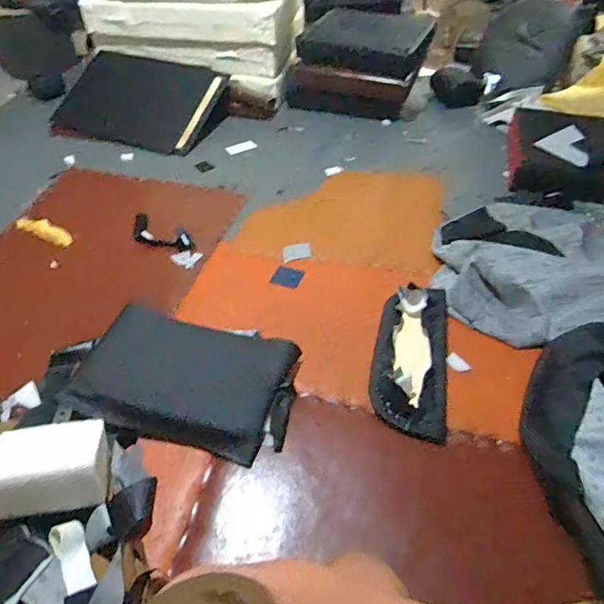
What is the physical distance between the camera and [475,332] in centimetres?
119.1

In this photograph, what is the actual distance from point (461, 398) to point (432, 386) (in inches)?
3.54

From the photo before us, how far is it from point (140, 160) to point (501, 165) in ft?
4.390

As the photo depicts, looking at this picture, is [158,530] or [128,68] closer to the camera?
[158,530]

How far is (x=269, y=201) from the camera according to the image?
5.718 feet

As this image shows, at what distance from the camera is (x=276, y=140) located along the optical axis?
185.4 centimetres

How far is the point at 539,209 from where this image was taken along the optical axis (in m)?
1.582

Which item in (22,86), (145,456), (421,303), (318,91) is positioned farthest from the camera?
(22,86)

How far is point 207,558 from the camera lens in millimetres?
858

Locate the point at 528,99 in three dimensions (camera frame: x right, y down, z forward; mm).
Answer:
(971, -868, 2056)

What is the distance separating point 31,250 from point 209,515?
3.124 ft

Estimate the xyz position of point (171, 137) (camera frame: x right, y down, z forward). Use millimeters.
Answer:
(-506, -640, 1866)

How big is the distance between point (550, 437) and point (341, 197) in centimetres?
104.9

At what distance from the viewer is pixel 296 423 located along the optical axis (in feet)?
3.296

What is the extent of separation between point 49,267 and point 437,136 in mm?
1437

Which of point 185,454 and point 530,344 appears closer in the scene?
point 185,454

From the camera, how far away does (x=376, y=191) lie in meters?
1.703

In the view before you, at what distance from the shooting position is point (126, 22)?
6.404 ft

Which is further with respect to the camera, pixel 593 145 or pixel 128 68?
pixel 128 68

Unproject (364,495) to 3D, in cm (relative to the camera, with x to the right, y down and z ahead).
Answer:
(12.0, 37.1, 92.1)

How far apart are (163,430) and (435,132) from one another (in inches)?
59.00

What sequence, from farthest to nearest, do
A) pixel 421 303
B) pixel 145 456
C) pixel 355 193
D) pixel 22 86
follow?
pixel 22 86
pixel 355 193
pixel 421 303
pixel 145 456

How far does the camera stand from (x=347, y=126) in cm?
191.3
